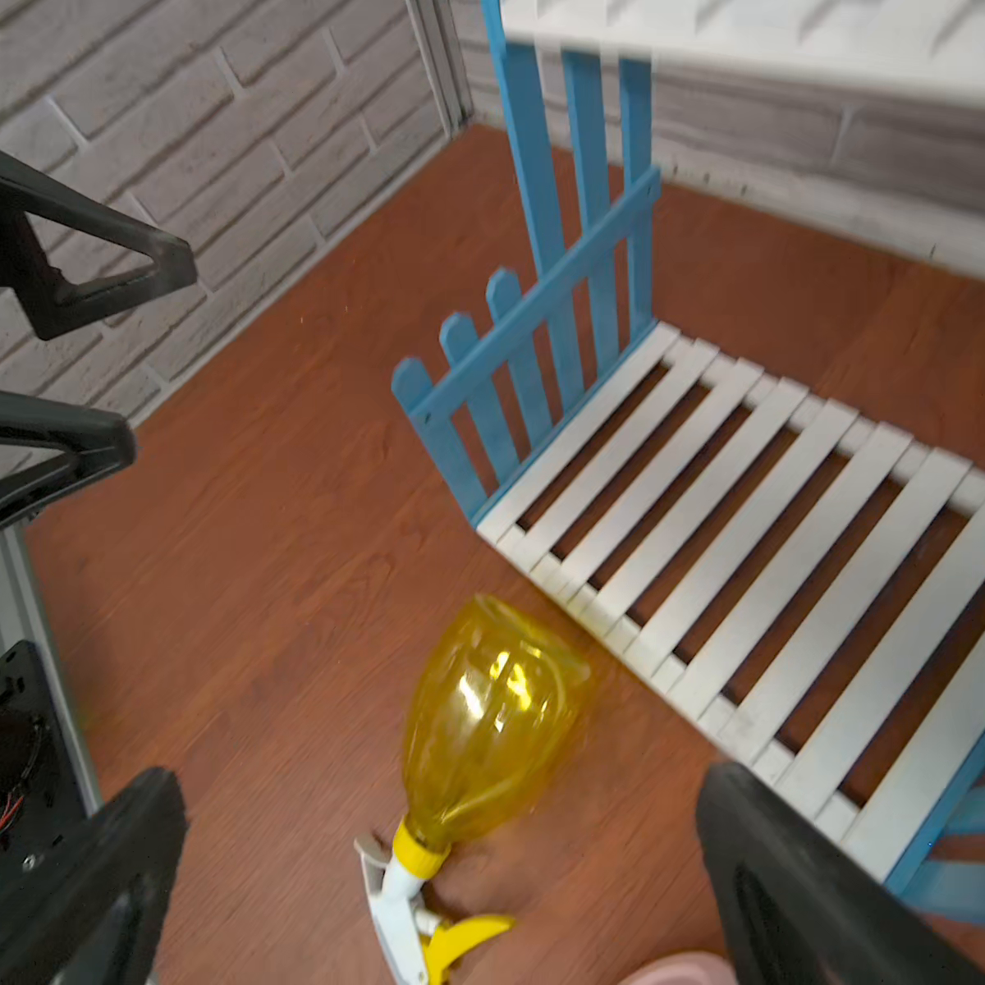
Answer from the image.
how far is the yellow spray bottle away from the gripper tips
[inches] A rough figure will do. Just the number.
8
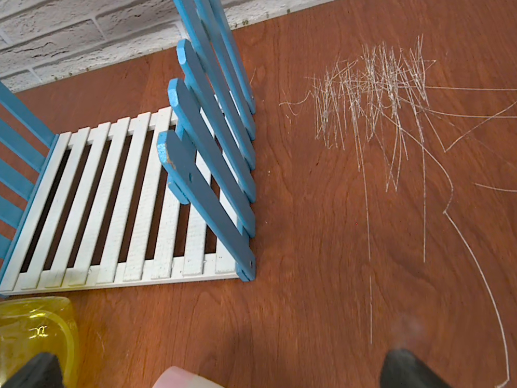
how far is the yellow container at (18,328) away from the gripper tips
[inches] A rough figure will do. Just the number.
10
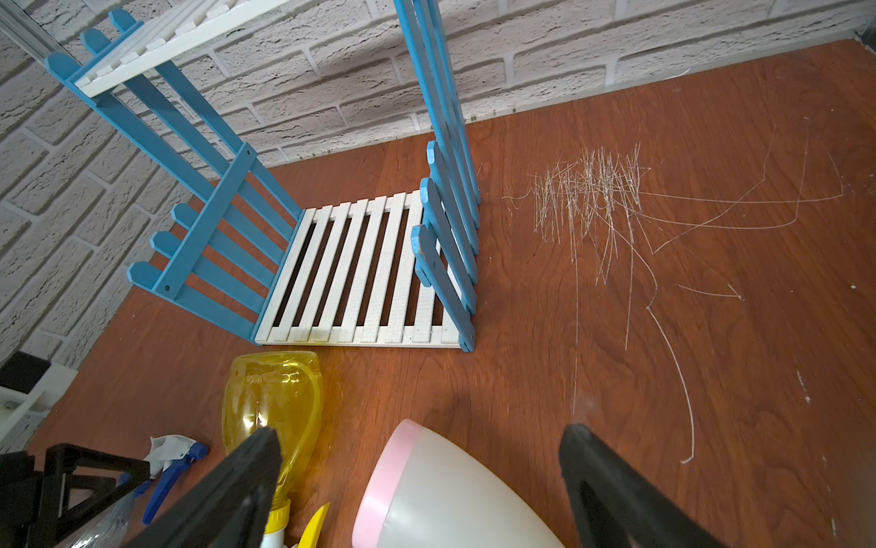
how far is the pink nozzle away from the gripper tips
[inches] A rough figure will do. Just the number.
5
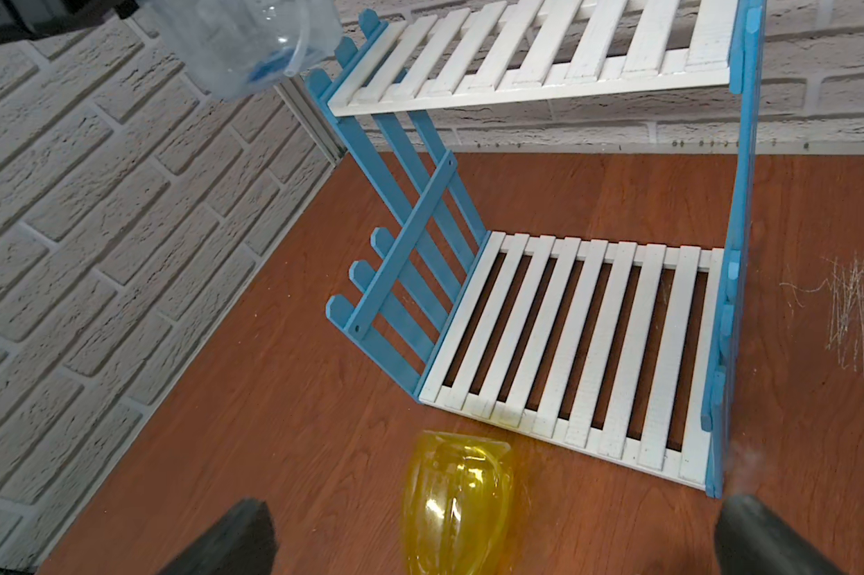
how far is the yellow bottle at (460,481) away from the gripper tips
[inches] A rough figure will do. Just the number.
11
